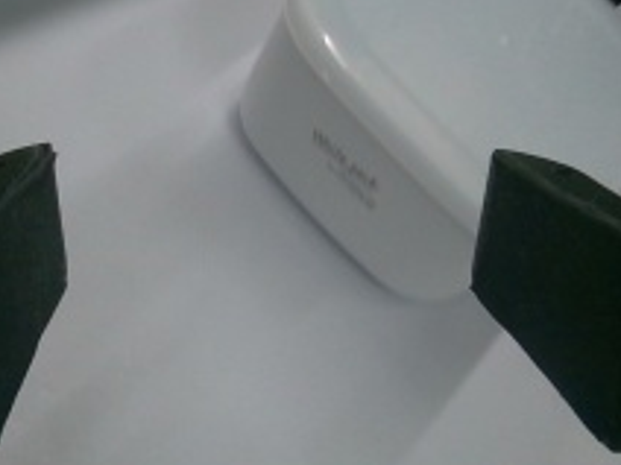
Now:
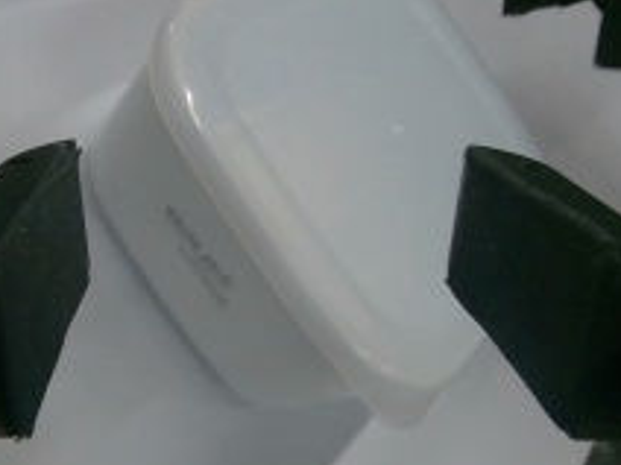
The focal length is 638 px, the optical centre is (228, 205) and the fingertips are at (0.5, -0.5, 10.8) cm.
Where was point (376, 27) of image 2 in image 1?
out of view
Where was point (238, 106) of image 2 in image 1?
[367, 40]
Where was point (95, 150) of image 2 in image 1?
[242, 100]
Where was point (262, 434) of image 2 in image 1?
[416, 327]
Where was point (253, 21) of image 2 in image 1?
out of view
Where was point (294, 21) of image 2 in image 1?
out of view
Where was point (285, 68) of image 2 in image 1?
[400, 5]
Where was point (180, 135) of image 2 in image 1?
[322, 69]
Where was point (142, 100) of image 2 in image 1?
[283, 47]
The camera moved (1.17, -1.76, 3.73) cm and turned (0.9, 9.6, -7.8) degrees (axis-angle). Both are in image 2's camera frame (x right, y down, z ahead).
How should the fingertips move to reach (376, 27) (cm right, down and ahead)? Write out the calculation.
Match in image 1: out of view, so can't triangulate
Estimated depth: about 19.1 cm
Right of the camera = (x - centre x) * depth / focal length = (376 - 228) * 19.1 / 638 = 4.4 cm
Down from the camera = (y - centre y) * depth / focal length = (27 - 205) * 19.1 / 638 = -5.3 cm
From the fingertips = (right, down, depth) - fingertips = (4.4, -5.3, 19.1) - (0.5, -0.5, 10.8) = (3.9, -4.8, 8.3) cm
Between the fingers? no
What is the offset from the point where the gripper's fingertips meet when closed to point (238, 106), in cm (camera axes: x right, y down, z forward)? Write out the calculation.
Match in image 1: (367, 40)
Lens distortion: small
Without the rotation = (367, 40) rotated by (-0.9, -9.6, 7.8) degrees = (278, 67)
Parallax in x = 278 - 238 = 40 px
Pixels from centre = 278 - 228 = 50 px
Depth = (focal length * move right - pixels from centre * move ahead) / parallax = (638 * 1.17 - 50 * 3.73) / 40 = (746.46 - 186.5) / 40 = 559.96 / 40 = 14.0 cm
Right of the camera = (x - centre x) * depth / focal length = (238 - 228) * 14.0 / 638 = 0.2 cm
Down from the camera = (y - centre y) * depth / focal length = (106 - 205) * 14.0 / 638 = -2.2 cm
From the fingertips = (right, down, depth) - fingertips = (0.2, -2.2, 14.0) - (0.5, -0.5, 10.8) = (-0.3, -1.7, 3.2) cm
Between the fingers? no
